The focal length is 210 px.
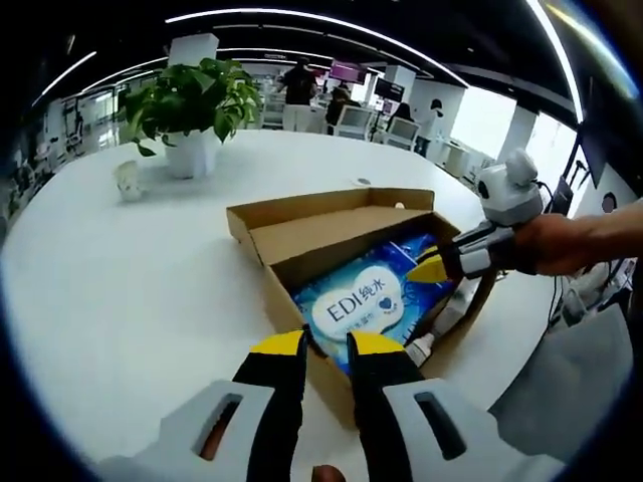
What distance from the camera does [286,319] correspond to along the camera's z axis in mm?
167

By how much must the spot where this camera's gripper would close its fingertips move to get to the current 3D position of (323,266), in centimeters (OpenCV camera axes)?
(-0.4, -2.2, 9.9)

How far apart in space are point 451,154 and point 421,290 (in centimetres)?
498.4

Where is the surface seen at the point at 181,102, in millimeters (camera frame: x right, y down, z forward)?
(-289, -267, 274)

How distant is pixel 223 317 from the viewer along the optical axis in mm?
211

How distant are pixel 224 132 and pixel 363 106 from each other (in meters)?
2.713

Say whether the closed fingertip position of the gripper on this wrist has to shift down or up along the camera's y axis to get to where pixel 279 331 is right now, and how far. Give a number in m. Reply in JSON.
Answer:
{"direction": "down", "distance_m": 0.047}

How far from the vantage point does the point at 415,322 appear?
0.670ft

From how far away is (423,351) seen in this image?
0.630 feet

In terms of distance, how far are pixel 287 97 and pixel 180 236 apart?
2829 millimetres

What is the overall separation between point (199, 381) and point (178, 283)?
134 mm

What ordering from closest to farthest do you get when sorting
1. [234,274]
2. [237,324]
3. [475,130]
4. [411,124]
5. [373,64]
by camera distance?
[237,324]
[234,274]
[411,124]
[475,130]
[373,64]

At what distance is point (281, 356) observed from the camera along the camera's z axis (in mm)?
82

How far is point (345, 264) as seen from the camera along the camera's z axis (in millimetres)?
246

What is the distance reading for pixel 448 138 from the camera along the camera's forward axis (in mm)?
4550

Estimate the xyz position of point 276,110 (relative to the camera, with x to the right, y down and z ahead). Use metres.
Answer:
(-0.752, -1.843, 2.587)

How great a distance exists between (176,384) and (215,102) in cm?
48.9

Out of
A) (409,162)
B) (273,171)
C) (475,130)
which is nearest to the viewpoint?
(273,171)

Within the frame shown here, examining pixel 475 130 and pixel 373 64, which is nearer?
pixel 475 130

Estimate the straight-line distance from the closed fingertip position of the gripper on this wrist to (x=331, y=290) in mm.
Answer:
99

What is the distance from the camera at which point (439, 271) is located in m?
0.205

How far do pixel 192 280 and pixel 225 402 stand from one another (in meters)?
0.242

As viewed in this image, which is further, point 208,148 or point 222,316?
point 208,148

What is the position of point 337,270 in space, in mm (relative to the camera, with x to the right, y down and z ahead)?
(9, 36, 240)

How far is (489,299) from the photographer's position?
1.022 feet

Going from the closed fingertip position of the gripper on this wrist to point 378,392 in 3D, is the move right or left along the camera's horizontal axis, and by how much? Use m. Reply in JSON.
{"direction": "right", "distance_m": 0.018}

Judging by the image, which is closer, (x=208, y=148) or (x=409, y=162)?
(x=208, y=148)
